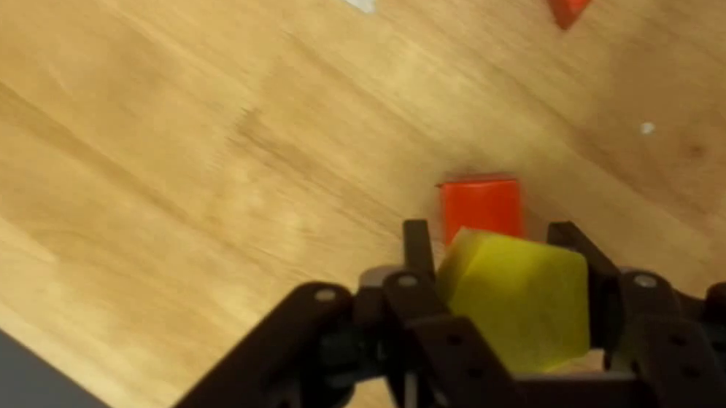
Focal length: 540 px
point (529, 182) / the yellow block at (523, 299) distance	17.8 centimetres
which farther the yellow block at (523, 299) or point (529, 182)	point (529, 182)
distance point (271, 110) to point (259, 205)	6.0 centimetres
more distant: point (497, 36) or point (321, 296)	point (497, 36)
